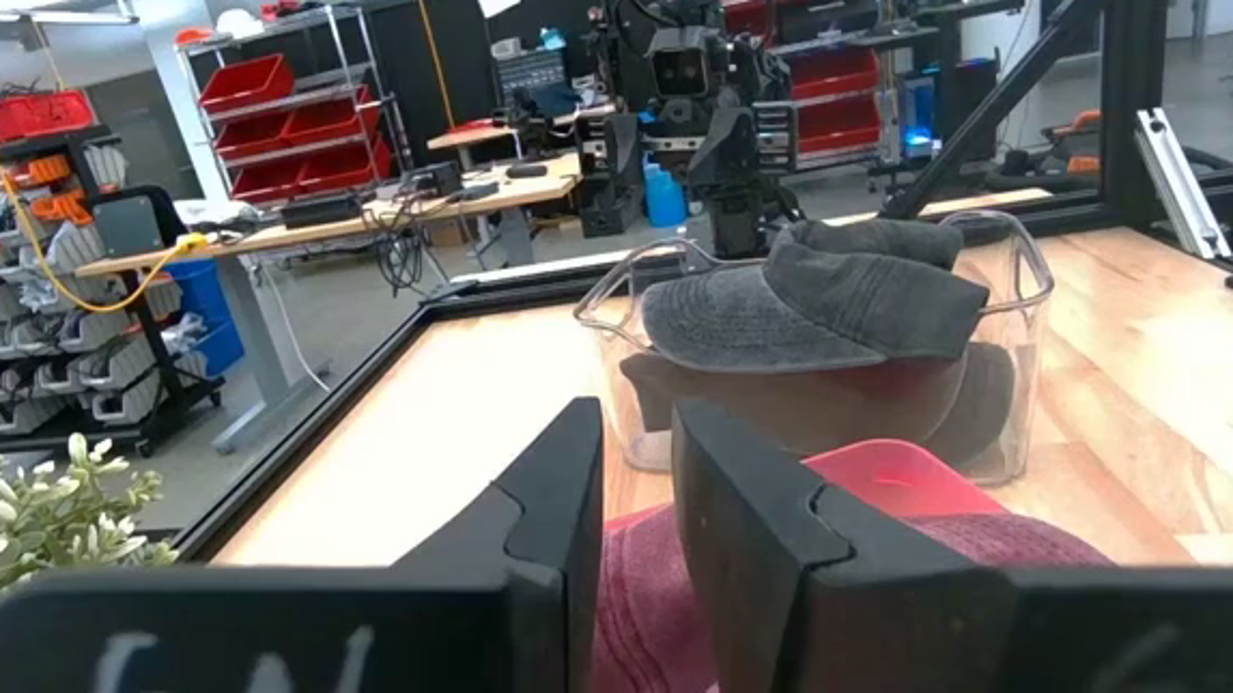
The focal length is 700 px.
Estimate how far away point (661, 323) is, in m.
0.409
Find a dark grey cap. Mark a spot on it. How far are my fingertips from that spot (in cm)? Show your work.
Where the fingertips would meet: pixel (640, 434), depth ≈ 11.0 cm
Dark grey cap: pixel (820, 308), depth ≈ 36.8 cm
Ahead = object depth − fingertip depth = 36.8 − 11.0 = 25.8 cm
Right of the fingertips ≈ 11.9 cm
Down from the fingertips ≈ -2.1 cm
Distance = √(ahead² + right² + down²) = √(25.8² + 11.9² + (-2.1)²) = 28.5 cm
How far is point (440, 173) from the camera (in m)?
2.304
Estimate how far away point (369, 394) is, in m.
0.659
